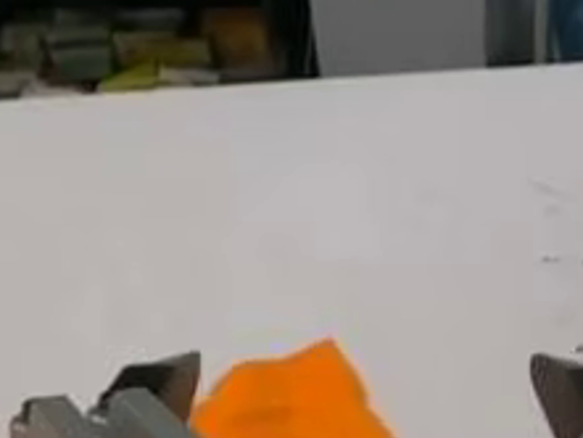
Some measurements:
Input: Of the two, the surface at [193, 32] and the surface at [120, 304], which one is farther back?
Output: The surface at [193, 32]
Input: Determine the additional camera distance of the surface at [164, 106] over the surface at [362, 317]. I need it in centimeters. Roughly is fine.
Output: 14 centimeters
Input: Of the surface at [431, 368] and the surface at [32, 259], is the latter farther from the camera? Answer yes or no.
Output: Yes
Input: What's the range from the camera to the surface at [188, 267] in centimeters? Roughly is fine.
Output: 37 centimeters
Input: Estimate the distance that separates the surface at [193, 32] and the surface at [431, 368]. I need it in centimeters. Roughly is fine.
Output: 163 centimeters
Input: What is the direct line distance between the surface at [188, 267] and the surface at [120, 304] in centimeters? Roughly is fine.
Output: 3 centimeters
